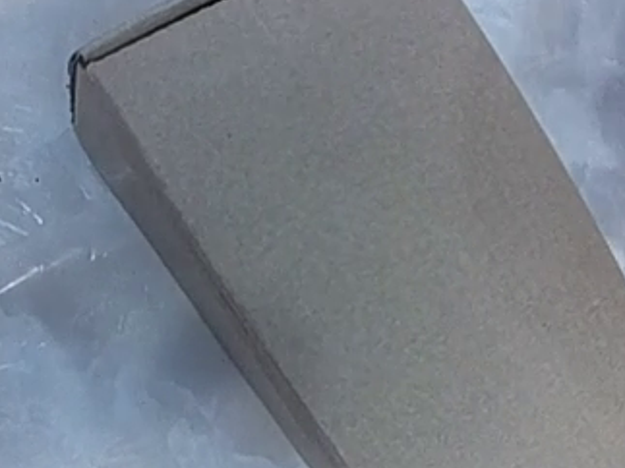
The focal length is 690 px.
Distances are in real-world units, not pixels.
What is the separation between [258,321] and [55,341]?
0.068 m

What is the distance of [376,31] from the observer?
152 millimetres

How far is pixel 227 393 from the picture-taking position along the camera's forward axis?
0.599 ft

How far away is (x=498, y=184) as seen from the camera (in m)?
0.157

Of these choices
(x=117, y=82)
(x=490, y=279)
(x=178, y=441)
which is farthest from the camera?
(x=178, y=441)

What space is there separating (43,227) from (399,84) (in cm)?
9.9

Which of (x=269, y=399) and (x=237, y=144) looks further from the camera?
(x=269, y=399)

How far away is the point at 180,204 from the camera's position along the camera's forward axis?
0.132m

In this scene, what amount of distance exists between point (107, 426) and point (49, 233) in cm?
5.3

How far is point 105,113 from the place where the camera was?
13.8cm

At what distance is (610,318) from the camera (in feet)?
0.534

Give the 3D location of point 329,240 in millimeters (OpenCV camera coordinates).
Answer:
(4, 1, 141)

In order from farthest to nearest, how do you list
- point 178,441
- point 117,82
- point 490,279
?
point 178,441, point 490,279, point 117,82

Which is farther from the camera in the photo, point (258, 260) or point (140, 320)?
point (140, 320)

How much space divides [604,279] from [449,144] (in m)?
0.055

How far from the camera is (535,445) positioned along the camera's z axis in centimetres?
15.0

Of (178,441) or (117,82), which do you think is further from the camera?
(178,441)

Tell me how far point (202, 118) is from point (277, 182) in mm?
20

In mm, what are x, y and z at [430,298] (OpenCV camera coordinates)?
(26, 14, 147)

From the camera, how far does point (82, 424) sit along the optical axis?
0.555 feet

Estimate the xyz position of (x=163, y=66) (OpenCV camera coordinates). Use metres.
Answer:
(-0.030, -0.034, 0.134)

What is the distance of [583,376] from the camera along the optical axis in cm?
15.7

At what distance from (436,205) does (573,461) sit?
0.235 feet
